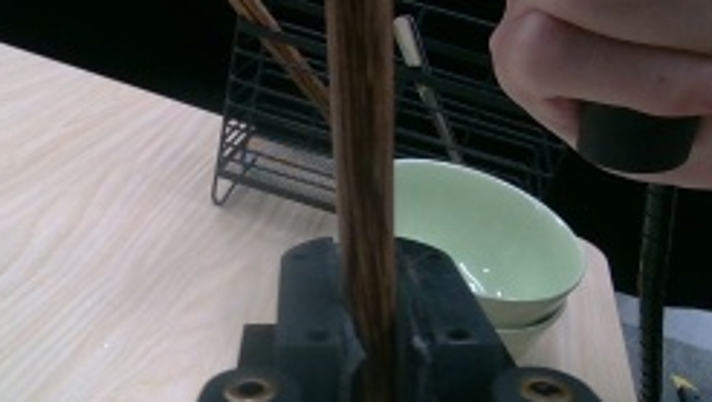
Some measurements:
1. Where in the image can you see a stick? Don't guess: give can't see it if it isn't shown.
x=360, y=195
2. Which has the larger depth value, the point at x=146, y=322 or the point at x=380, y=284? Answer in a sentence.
The point at x=146, y=322 is the more distant one.
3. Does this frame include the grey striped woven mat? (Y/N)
N
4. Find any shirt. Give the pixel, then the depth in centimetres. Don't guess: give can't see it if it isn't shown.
can't see it
